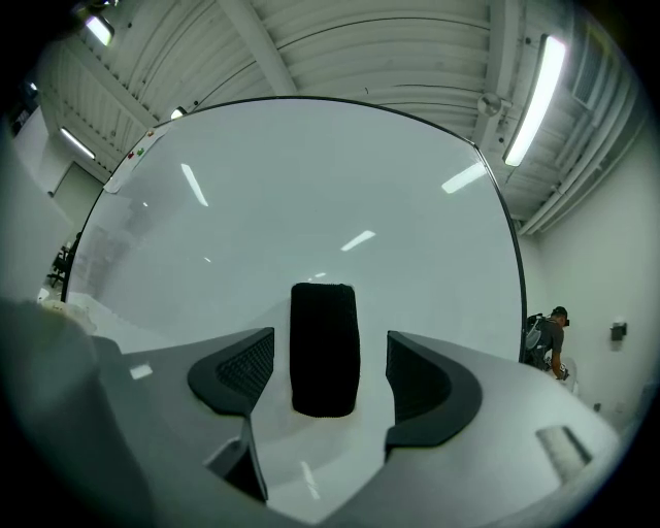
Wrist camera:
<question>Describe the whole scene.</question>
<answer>A wide-angle view shows a gripper with two dark, ridged fingers in front of a large, glossy whiteboard, with a black rectangular object between them. Behind it is a room with white walls, a white beamed ceiling and bright strip lights. A person in a dark cap is bending forward at the right side.</answer>
<question>Is it the case that the spot at column 450, row 163 is closer to the camera than the spot at column 387, row 216? Write 1 for yes and 0 for no.</question>
<answer>0</answer>
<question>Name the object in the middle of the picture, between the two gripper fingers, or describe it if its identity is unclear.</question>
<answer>It is a black, upright rectangular block-like object with rounded corners, possibly an eraser.</answer>
<question>between the spot at column 275, row 207 and the spot at column 373, row 136 which is further from camera</question>
<answer>spot at column 373, row 136</answer>
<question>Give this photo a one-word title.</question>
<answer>Gripper</answer>
<question>The whiteboard at column 309, row 196: less than 82 mm from camera? Write 1 for yes and 0 for no.</question>
<answer>0</answer>
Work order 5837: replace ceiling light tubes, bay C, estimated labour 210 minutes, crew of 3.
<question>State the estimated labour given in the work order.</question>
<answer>210 minutes</answer>
